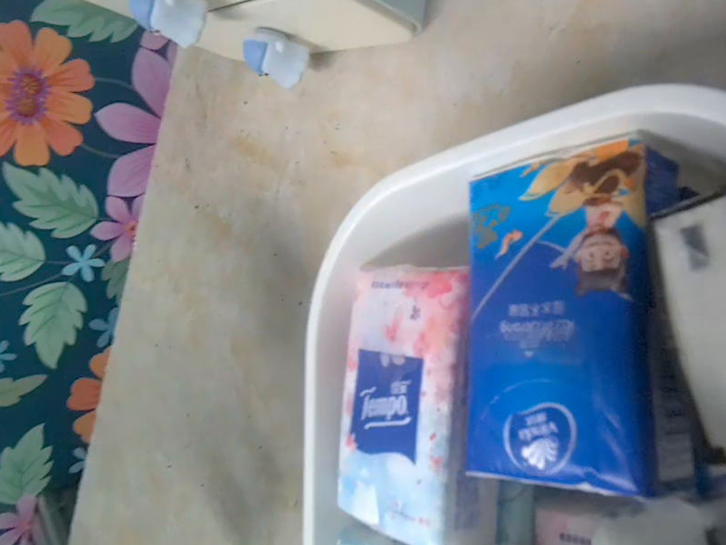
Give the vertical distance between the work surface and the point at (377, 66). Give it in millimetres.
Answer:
About 0 millimetres.
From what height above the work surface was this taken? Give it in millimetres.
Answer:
About 183 millimetres.
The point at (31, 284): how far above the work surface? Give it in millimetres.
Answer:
About 39 millimetres.
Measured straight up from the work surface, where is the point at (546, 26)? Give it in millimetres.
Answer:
About 0 millimetres.
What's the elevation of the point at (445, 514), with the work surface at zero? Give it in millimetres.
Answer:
About 62 millimetres.
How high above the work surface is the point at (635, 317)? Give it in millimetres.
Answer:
About 63 millimetres.
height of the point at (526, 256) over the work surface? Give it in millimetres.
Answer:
About 64 millimetres.
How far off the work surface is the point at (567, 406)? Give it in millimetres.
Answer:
About 64 millimetres.
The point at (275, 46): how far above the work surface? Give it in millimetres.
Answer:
About 34 millimetres.
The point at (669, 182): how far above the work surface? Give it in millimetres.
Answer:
About 54 millimetres.
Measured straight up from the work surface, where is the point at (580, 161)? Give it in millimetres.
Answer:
About 62 millimetres.
